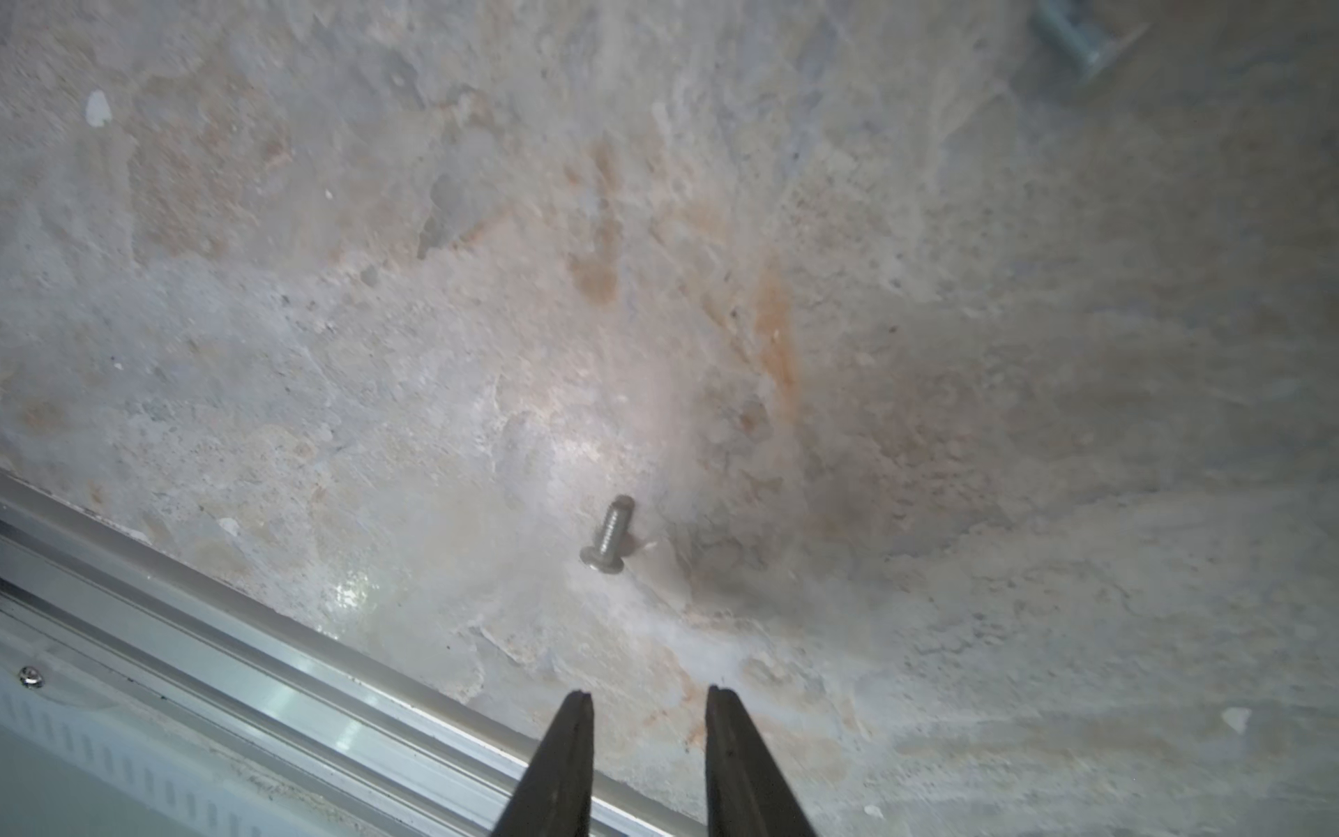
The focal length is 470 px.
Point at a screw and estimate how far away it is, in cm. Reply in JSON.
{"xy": [602, 556], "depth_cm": 12.8}
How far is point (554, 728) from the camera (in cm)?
8.0
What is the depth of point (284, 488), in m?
0.149
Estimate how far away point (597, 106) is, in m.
0.096
